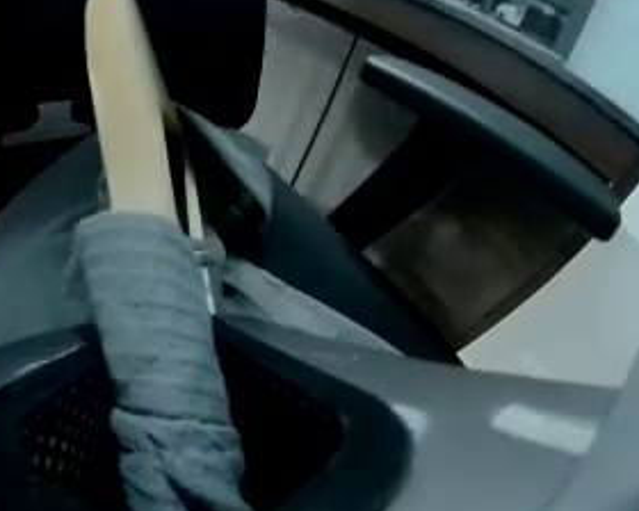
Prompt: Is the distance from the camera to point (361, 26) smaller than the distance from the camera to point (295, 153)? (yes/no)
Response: yes

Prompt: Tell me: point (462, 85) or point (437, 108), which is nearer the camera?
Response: point (437, 108)

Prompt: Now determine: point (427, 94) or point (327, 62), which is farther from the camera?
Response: point (327, 62)

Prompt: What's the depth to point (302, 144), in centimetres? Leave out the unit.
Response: 59.8

